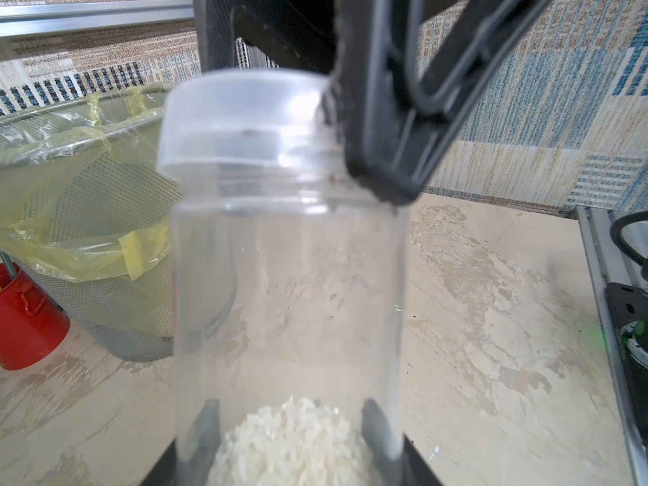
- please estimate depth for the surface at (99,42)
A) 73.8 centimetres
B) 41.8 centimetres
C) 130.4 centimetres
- B
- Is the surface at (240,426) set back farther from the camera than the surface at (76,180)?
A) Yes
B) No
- B
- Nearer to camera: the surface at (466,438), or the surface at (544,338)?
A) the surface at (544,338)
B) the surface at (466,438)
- B
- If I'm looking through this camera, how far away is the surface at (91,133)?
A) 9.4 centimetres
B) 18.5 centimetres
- B
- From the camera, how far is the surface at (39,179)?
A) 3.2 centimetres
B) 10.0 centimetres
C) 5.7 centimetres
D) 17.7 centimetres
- D
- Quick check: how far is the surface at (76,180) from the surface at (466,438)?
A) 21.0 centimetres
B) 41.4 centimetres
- B
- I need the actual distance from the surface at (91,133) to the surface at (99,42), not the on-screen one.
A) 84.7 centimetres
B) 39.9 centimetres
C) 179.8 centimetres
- B
